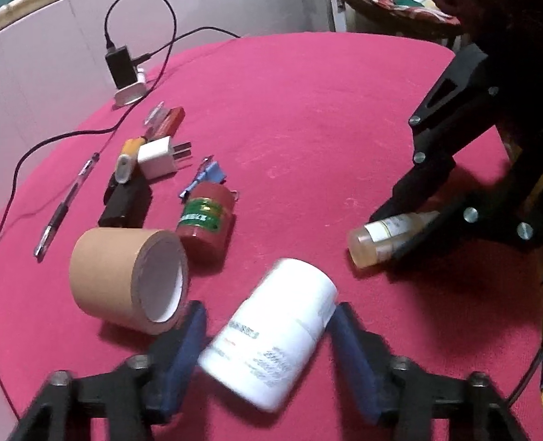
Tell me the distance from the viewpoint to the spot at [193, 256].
15.2cm.
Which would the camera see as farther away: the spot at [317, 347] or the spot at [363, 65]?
The spot at [363, 65].
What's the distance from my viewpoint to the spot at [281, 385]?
8.4cm.
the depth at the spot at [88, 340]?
13.4cm.
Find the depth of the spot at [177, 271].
14.0cm.
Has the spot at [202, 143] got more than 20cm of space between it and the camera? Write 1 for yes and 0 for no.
1
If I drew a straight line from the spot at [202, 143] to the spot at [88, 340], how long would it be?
18.9cm.
